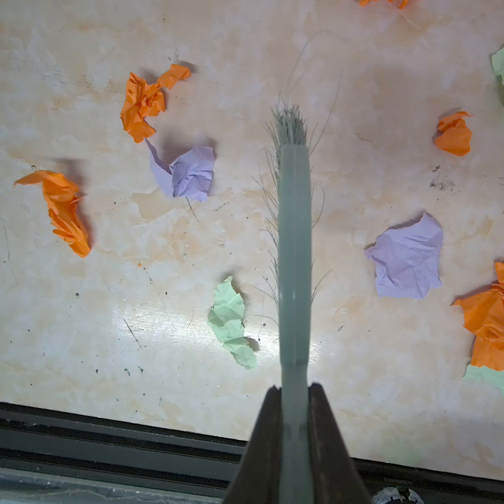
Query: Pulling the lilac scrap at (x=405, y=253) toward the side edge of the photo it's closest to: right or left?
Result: right
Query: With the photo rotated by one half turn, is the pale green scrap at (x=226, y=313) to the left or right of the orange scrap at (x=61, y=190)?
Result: left
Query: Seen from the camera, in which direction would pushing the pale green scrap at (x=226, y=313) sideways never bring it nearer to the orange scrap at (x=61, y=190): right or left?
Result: right
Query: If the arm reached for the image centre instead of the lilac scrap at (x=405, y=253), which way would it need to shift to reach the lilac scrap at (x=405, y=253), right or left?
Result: right
